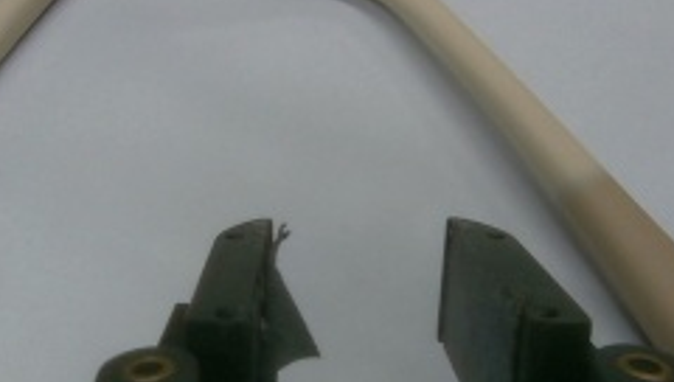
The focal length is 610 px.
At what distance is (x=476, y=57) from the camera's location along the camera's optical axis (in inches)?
7.90

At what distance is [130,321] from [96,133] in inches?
2.50

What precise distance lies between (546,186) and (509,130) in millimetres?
21

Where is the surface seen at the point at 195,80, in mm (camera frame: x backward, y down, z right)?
(-201, -36, -47)

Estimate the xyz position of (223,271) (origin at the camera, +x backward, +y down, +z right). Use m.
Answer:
(-0.085, 0.011, -0.016)

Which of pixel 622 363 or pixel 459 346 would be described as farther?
pixel 459 346

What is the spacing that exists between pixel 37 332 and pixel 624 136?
185 millimetres

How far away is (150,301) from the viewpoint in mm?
159

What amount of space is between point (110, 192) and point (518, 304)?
0.134 meters

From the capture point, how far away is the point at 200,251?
0.552 ft

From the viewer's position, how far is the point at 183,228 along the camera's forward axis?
0.172 metres

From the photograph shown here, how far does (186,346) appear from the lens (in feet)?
0.237

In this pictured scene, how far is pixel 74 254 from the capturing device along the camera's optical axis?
0.165 metres

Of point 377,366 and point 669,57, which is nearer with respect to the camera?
point 377,366

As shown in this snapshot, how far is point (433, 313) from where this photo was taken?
165 mm

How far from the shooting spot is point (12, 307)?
155 millimetres

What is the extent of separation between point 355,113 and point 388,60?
0.026 m

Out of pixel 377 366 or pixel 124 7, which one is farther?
pixel 124 7

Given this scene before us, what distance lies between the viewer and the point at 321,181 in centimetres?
18.4

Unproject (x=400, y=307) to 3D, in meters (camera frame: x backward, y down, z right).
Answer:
(-0.165, 0.032, 0.017)

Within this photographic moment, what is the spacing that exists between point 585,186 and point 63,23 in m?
0.176

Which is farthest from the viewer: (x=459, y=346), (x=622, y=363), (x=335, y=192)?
(x=335, y=192)

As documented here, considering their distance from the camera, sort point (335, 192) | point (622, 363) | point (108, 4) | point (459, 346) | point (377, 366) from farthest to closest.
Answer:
point (108, 4)
point (335, 192)
point (377, 366)
point (459, 346)
point (622, 363)
